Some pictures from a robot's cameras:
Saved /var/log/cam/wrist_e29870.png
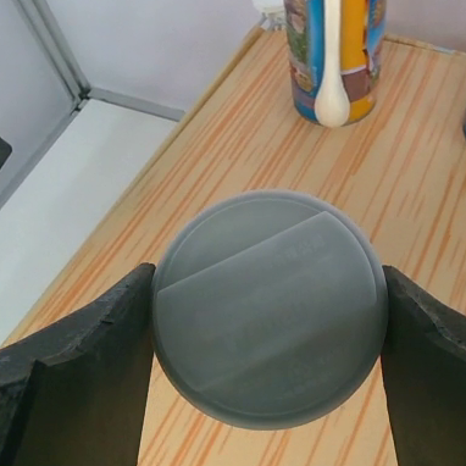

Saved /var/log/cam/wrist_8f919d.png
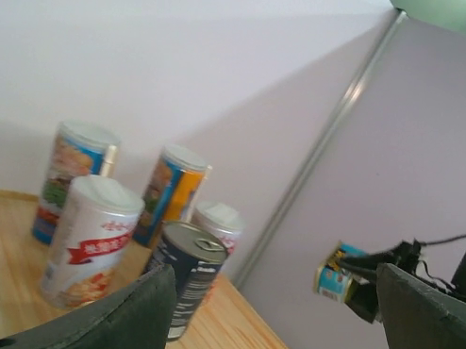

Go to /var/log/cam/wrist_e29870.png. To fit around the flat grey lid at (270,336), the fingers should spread 6.2 cm.
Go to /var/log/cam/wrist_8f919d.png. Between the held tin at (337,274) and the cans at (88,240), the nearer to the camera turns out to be the cans.
